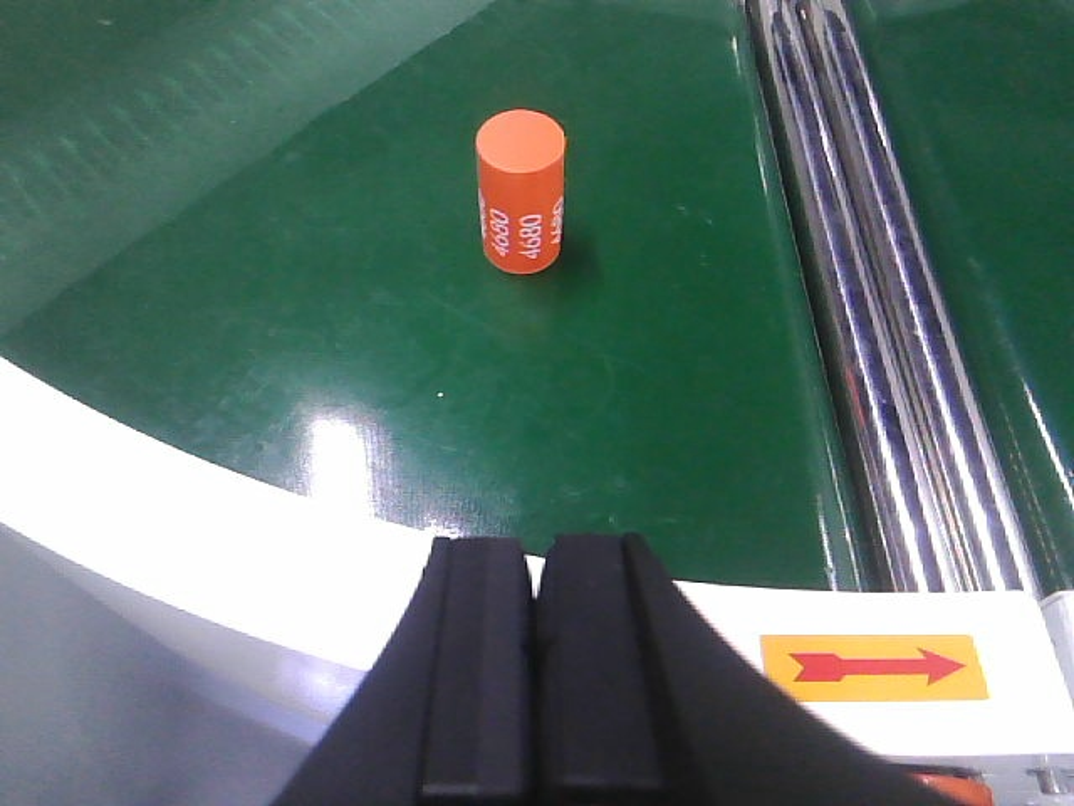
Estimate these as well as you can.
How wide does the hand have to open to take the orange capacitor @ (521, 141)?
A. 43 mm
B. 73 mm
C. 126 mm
A. 43 mm
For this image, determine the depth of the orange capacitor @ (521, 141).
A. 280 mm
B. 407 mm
B. 407 mm
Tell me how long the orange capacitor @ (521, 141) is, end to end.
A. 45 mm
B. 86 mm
B. 86 mm
